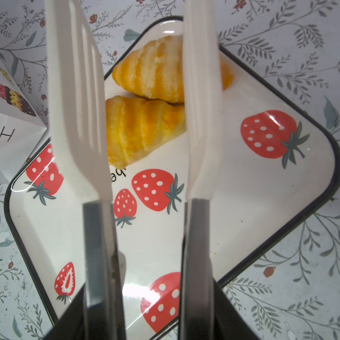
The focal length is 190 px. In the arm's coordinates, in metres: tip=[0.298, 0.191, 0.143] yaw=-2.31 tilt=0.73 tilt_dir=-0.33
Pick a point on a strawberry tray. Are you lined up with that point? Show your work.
Strawberry tray: at (248, 182)
Going straight down, the gripper lands at: (187, 235)
Offset right in the picture ≈ 0.067 m
Offset up in the picture ≈ 0.053 m
Picture right, in the arm's axes = (cos(yaw), sin(yaw)) = (cos(-2.31), sin(-2.31)) = (-0.674, -0.739)
Picture up, in the arm's axes = (-sin(yaw), cos(yaw)) = (0.739, -0.674)
Move = offset right * picture right + offset up * picture up = 0.067 * (-0.674, -0.739) + 0.053 * (0.739, -0.674) = (-0.006, -0.085) m
New position = tip + move = (0.298, 0.191) + (-0.006, -0.085) = (0.292, 0.106) m
Length of the move = sqrt((-0.006)^2 + (-0.085)^2) = 0.085 m
Lined up (within 0.02 m)? 0.085 >= 0.02, so no
